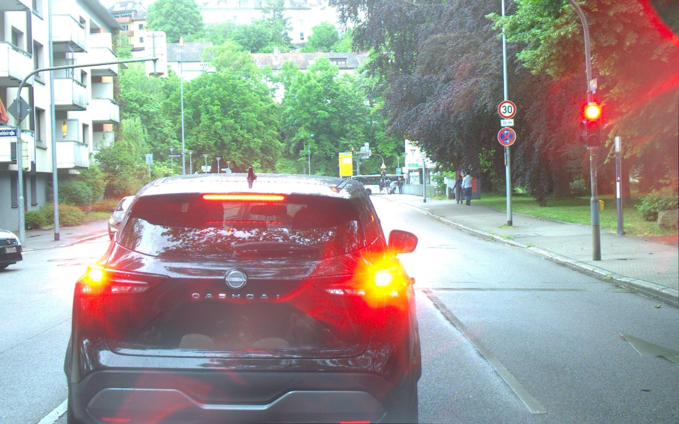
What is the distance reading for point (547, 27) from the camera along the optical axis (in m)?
34.2

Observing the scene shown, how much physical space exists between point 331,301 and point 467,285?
1365 centimetres

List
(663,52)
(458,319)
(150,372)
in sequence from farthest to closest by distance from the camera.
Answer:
(663,52) > (458,319) > (150,372)

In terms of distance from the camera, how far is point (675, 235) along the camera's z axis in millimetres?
30106

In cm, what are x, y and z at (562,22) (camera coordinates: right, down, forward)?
(608, -497, 3272)

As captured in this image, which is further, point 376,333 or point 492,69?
point 492,69

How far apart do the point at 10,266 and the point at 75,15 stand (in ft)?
97.0

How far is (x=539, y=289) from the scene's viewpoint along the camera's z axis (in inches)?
729

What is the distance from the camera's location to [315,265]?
577cm

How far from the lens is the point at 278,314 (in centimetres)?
574

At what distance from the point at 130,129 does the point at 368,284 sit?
71.1 meters

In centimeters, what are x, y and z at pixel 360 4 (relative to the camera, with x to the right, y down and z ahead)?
(125, -1087, 6513)

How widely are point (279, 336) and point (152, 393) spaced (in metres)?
0.66

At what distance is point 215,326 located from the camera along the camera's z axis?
18.9 ft

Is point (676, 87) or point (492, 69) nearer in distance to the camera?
point (676, 87)

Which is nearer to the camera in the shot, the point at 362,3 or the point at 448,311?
the point at 448,311

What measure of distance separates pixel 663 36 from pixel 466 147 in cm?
2563

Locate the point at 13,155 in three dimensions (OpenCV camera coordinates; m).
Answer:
(-10.65, -1.70, 39.92)

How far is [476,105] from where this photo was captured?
50.9 metres

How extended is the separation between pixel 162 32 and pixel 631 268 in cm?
1885

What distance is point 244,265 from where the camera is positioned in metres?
5.76

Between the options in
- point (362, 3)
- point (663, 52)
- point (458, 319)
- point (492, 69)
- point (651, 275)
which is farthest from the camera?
point (362, 3)

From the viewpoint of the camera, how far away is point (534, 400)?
8.82 m
